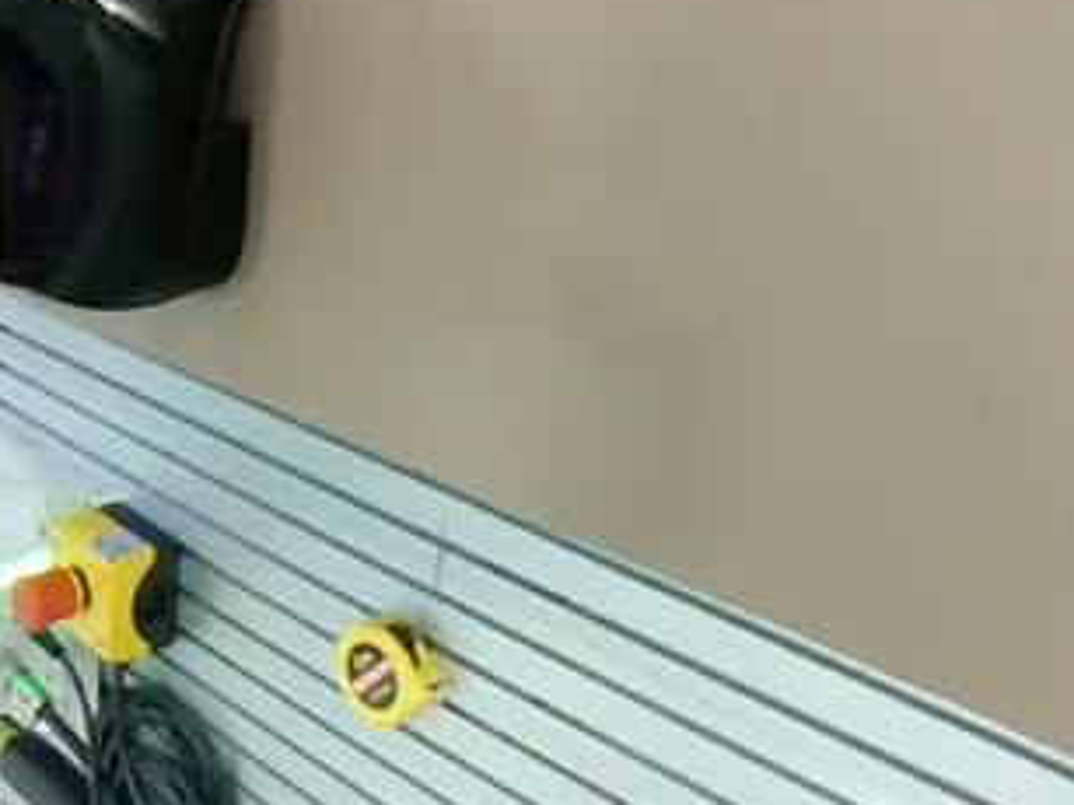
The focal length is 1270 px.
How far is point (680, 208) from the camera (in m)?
0.371
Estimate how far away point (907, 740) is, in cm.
50.5
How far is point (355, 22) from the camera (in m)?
0.440
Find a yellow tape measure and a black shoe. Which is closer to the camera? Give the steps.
Yellow tape measure: pixel (386, 663), depth ≈ 68.5 cm
Black shoe: pixel (99, 26), depth ≈ 42.0 cm
Comparison: 42.0 < 68.5
Answer: black shoe
